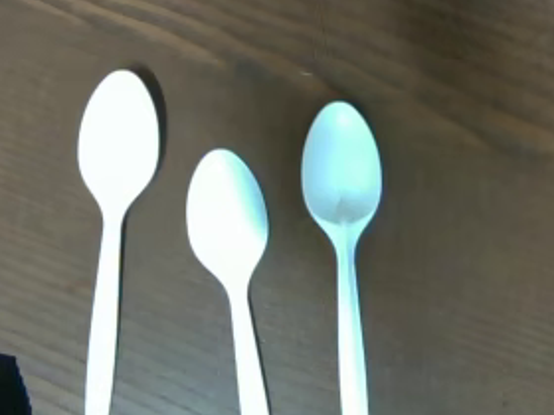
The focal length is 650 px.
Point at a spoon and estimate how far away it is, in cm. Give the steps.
Pixel: (341, 172)
Edges: (341, 101), (341, 408)
Size in the image = 408 - 101 = 307 px
Actual size ≈ 13.9 cm
Distance = focal length · actual size / size in the image = 650 · 13.9 / 307 = 29.4 cm
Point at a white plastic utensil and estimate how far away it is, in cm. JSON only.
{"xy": [121, 119], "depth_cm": 30.4}
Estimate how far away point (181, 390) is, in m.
0.285
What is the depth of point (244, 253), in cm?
29.6
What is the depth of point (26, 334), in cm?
28.7
